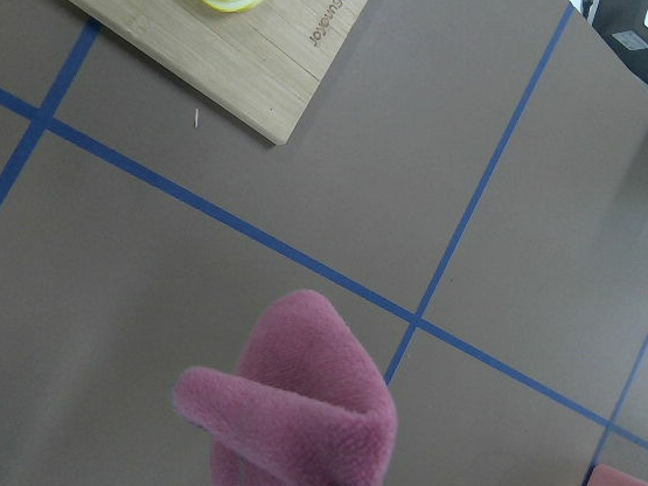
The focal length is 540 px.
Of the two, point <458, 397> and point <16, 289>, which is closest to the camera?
point <16, 289>
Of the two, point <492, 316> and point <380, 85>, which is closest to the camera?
point <380, 85>
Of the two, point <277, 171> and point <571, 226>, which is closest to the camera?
point <277, 171>
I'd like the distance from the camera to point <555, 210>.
65.0 cm
